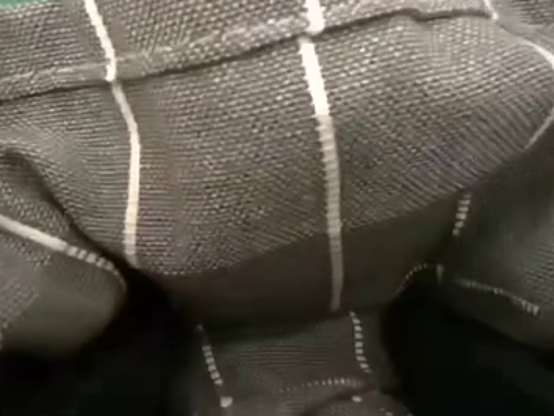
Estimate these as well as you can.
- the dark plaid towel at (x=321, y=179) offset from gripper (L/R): 2 mm right
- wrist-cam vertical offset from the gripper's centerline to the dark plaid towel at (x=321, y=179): 38 mm up
